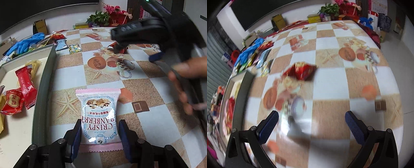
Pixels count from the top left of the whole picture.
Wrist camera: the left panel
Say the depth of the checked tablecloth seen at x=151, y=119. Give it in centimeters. 12.5 cm
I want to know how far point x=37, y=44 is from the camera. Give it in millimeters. 324 mm
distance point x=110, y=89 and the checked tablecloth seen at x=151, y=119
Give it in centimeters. 7.5 cm
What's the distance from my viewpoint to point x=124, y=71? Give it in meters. 0.197 m
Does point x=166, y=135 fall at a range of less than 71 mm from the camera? No
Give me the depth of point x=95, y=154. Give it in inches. 3.6 in
